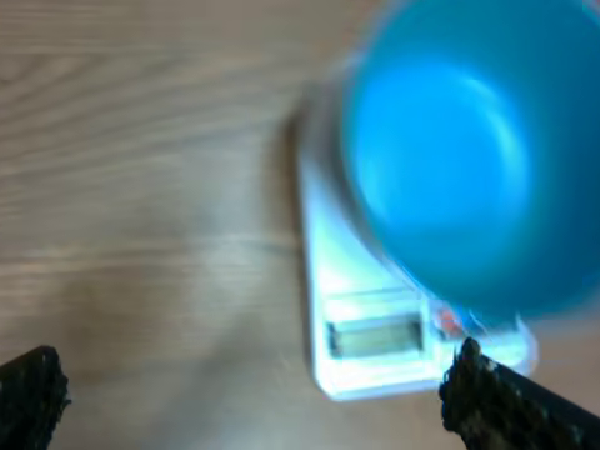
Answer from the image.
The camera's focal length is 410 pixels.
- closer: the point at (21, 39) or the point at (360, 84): the point at (360, 84)
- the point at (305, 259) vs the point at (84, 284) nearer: the point at (84, 284)
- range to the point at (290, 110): 27.3 centimetres
